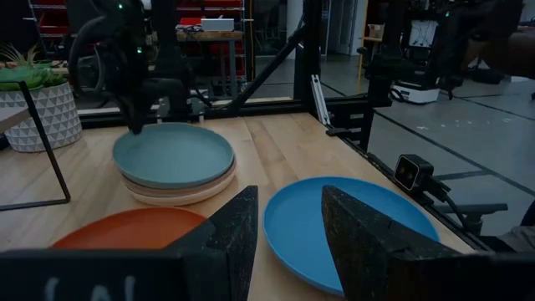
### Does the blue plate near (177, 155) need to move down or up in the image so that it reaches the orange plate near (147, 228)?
down

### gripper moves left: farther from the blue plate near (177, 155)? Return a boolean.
false

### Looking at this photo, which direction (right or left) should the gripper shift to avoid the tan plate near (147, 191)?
right

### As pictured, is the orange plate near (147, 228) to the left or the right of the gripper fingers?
left

